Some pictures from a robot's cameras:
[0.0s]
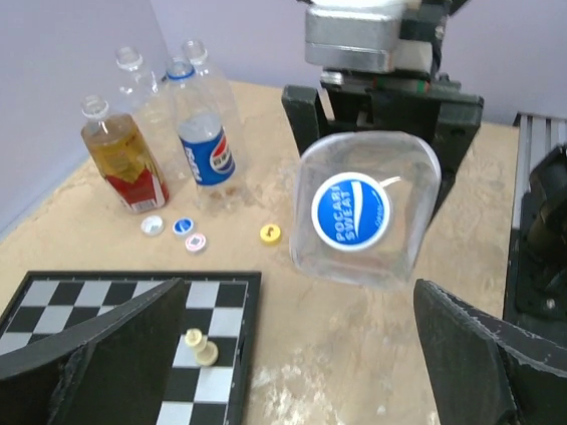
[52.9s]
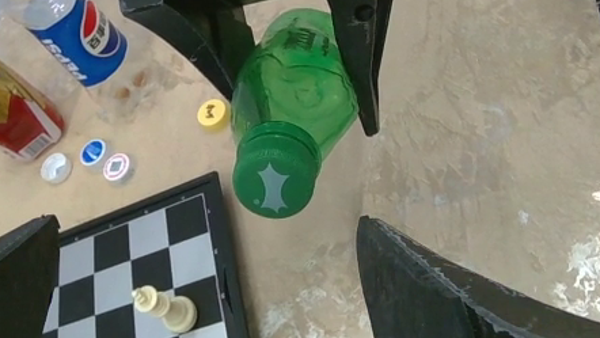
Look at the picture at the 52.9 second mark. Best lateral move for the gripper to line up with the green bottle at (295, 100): right.
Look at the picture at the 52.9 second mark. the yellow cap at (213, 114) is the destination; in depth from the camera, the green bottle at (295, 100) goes farther
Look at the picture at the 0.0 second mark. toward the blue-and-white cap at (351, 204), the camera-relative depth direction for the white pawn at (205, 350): closer
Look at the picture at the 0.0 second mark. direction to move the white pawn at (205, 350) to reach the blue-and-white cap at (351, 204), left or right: right
